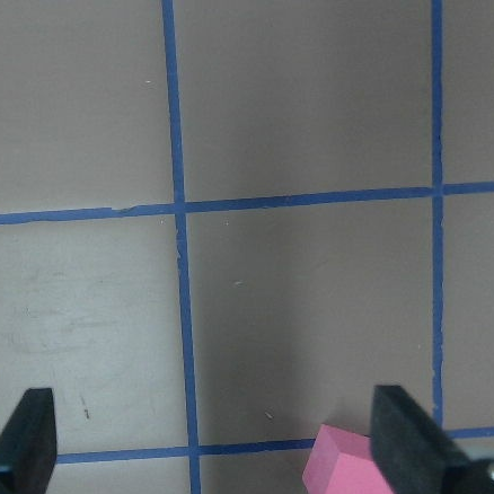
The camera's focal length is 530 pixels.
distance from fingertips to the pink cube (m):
0.359
